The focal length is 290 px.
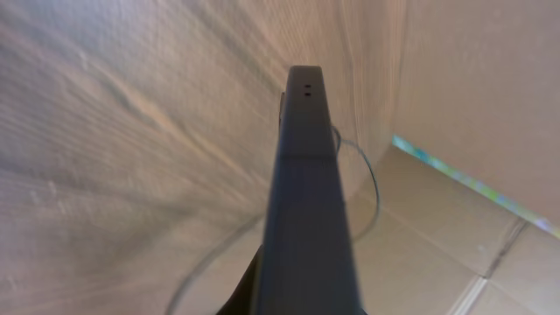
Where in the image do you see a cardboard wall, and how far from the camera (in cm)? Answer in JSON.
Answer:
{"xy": [473, 104], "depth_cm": 58.5}

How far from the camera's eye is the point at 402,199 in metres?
0.961

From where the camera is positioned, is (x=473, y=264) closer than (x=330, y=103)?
No

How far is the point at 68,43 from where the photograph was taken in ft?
0.500

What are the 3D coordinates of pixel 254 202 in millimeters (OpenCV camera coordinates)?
(-40, 67, 430)

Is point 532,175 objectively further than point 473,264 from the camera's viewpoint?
No

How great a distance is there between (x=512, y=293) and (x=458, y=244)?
17.2 centimetres

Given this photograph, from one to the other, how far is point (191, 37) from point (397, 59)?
0.488 metres

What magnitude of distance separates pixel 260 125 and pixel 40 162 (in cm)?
20.6

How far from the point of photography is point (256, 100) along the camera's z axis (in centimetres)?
30.2

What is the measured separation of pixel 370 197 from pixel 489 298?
43.1 cm

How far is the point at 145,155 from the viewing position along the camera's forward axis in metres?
0.231

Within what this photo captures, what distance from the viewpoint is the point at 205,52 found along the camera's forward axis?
8.71 inches

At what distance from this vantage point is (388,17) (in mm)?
440

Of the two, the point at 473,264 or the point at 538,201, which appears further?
the point at 473,264

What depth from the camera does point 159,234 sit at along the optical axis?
0.300 metres

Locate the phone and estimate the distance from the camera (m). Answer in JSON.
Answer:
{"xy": [305, 201], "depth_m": 0.066}

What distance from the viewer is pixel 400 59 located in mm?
590

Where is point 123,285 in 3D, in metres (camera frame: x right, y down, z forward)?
(-0.167, 0.136, 0.301)
